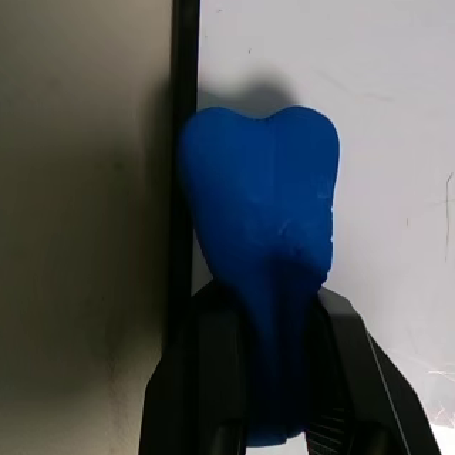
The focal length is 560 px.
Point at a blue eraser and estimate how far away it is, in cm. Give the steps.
Position in the image: (265, 228)
Edges: (259, 118), (259, 445)
Size in pixels = 445 - 118 = 327 px
Real size ≈ 6.9 cm
Depth = focal length × real size / size in pixels = 560 × 6.9 / 327 = 11.8 cm
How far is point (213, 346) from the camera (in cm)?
10.1
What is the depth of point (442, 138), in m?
0.145
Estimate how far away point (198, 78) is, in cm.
13.7
